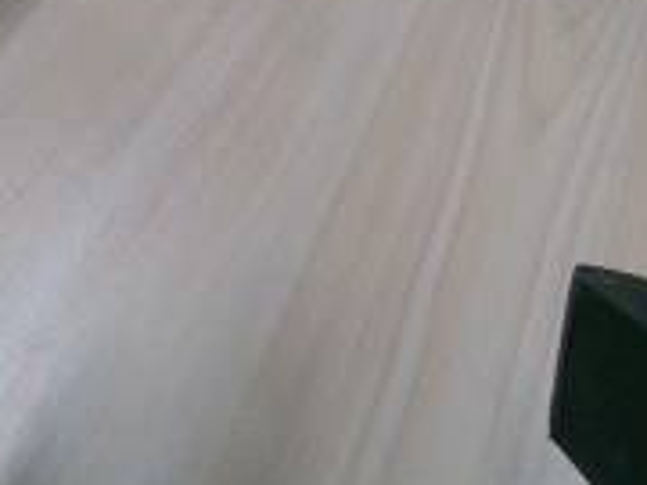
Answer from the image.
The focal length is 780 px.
Of the spot at pixel <5, 1> and the spot at pixel <501, 1>, the one with the larger depth is the spot at pixel <501, 1>.
Comparing the spot at pixel <418, 447> with the spot at pixel <343, 73>, the nearer to the camera is the spot at pixel <418, 447>.
Measured from the camera, the spot at pixel <476, 213> is 17.9cm away.
